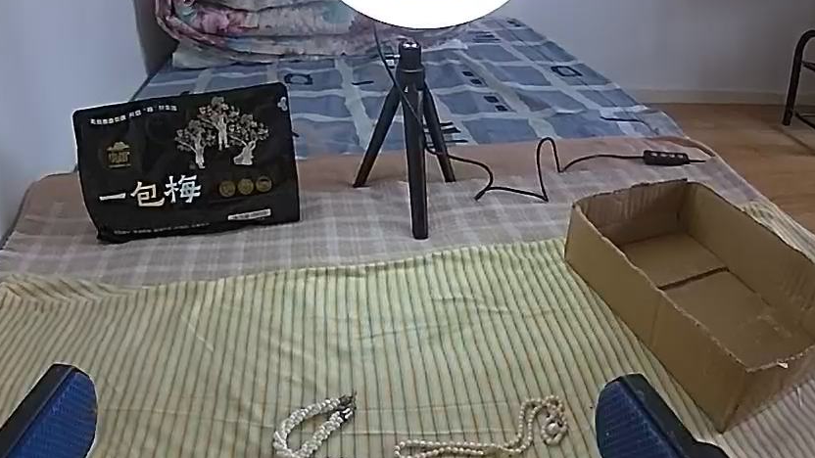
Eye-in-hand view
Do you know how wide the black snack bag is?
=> 149 millimeters
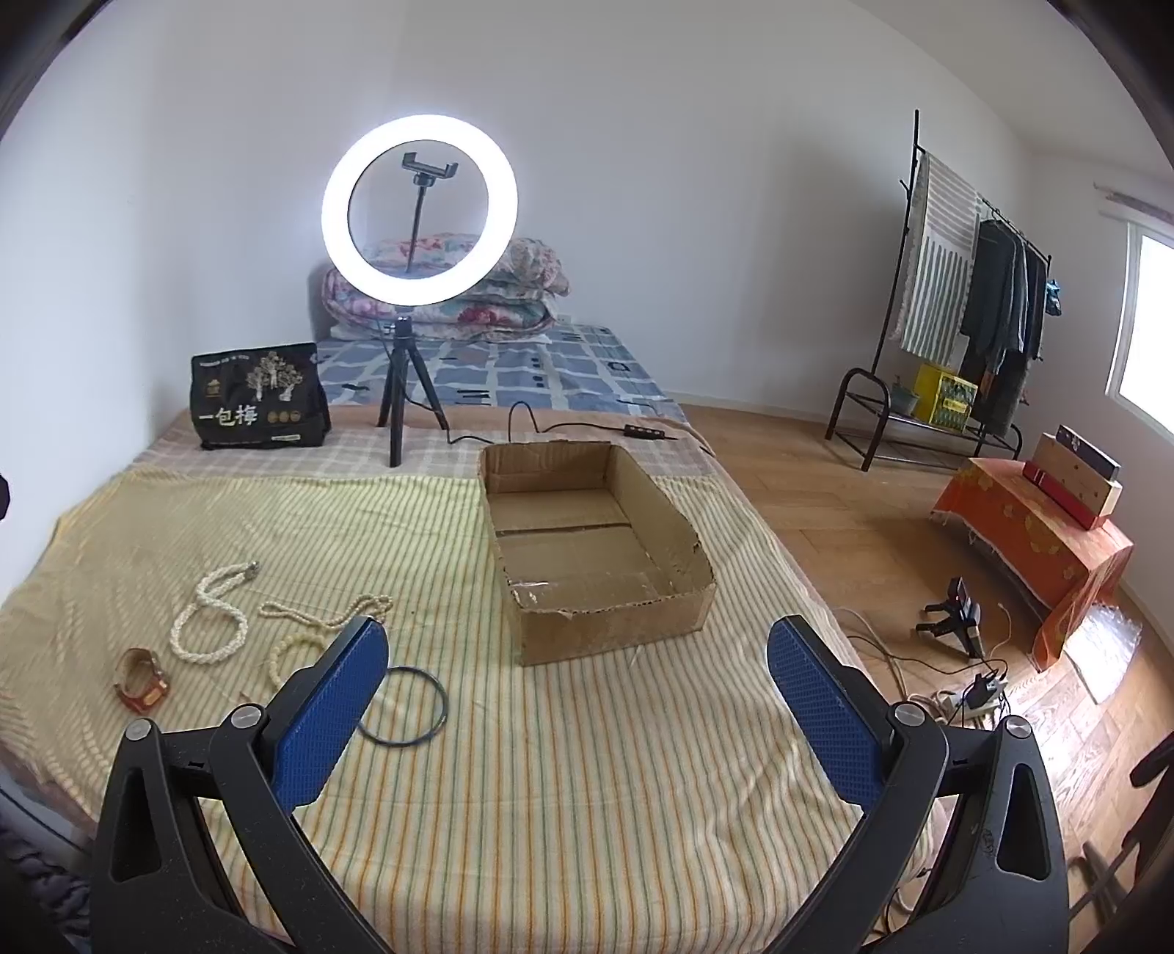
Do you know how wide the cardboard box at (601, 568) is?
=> 186 millimeters
